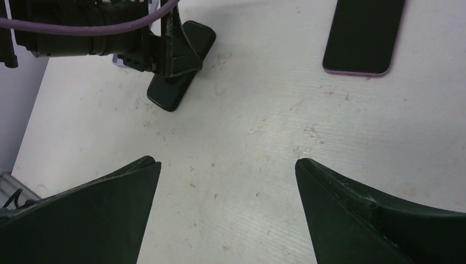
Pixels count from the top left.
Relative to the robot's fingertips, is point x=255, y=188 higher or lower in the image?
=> lower
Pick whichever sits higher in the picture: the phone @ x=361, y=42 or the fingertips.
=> the phone @ x=361, y=42
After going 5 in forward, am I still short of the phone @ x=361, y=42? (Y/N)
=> Y
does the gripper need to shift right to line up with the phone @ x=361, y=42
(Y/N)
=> Y
